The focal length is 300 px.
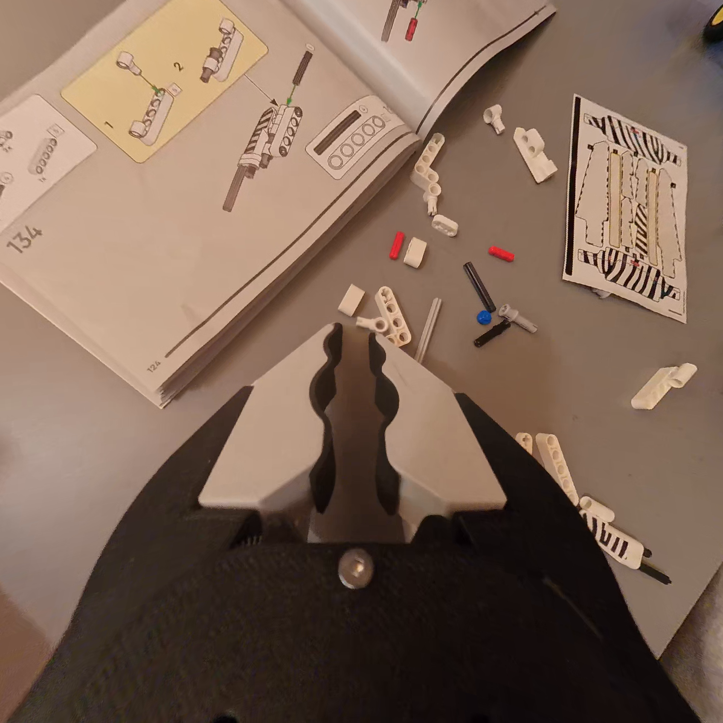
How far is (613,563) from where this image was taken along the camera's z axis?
6.76 inches

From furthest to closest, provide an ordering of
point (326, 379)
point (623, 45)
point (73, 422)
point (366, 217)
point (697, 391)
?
point (623, 45), point (697, 391), point (366, 217), point (73, 422), point (326, 379)

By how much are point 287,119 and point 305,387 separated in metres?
0.13

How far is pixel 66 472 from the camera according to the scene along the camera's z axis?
121mm

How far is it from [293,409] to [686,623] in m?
0.27

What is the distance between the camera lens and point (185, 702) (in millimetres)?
38

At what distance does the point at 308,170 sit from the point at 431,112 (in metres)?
0.08

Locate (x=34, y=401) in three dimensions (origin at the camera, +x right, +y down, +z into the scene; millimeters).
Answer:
(-131, 16, 122)

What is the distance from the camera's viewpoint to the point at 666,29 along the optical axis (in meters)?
0.25

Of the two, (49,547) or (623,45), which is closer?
(49,547)

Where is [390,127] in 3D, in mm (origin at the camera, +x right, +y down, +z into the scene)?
(15, -117, 152)

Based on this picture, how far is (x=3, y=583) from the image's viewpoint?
112 mm

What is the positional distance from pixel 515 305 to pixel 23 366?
0.780 ft

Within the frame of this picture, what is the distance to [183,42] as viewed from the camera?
13.4cm

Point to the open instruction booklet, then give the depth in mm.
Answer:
(188, 219), 131 mm

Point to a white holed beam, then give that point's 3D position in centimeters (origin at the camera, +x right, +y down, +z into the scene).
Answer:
[393, 316], at (1.6, -2.3, 15.5)

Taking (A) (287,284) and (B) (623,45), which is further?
(B) (623,45)

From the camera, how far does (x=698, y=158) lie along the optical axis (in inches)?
9.27

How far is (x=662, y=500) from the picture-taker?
7.27 inches
